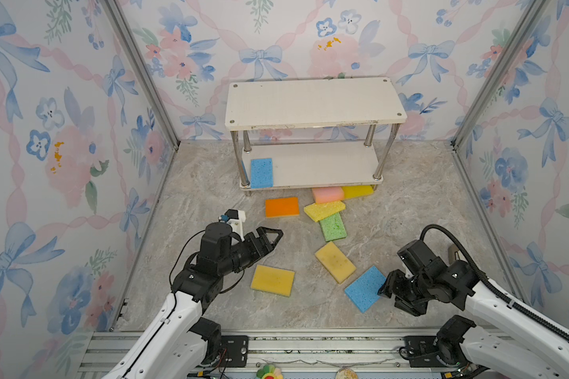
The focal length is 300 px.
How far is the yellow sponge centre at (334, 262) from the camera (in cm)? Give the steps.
Physical span ≈ 12.1 cm
Endpoints: (320, 247), (349, 276)
Apparent span = √((349 − 320)² + (276 − 247)²) = 41 px
Distance from the camera = focal length × physical span ÷ apparent span = 300 × 12.1 ÷ 41 = 88.5 cm
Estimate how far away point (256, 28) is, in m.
0.92
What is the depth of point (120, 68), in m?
0.91
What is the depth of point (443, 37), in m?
0.93
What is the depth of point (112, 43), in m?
0.87
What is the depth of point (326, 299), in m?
0.84
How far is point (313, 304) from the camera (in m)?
0.83
